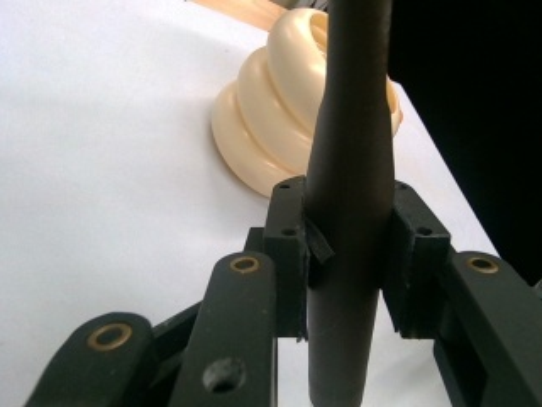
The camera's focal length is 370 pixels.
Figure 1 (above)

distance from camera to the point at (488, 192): 1096 millimeters
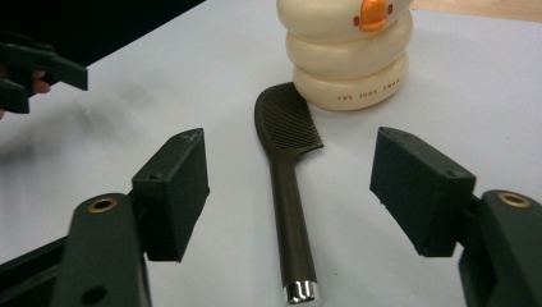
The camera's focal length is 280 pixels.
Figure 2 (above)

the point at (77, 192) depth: 265 millimeters
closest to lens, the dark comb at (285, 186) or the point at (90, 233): the point at (90, 233)
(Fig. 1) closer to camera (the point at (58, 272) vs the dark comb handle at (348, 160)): the dark comb handle at (348, 160)
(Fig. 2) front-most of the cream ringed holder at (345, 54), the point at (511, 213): the point at (511, 213)
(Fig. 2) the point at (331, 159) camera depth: 215 millimeters
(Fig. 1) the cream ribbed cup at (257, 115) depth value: 221 millimeters
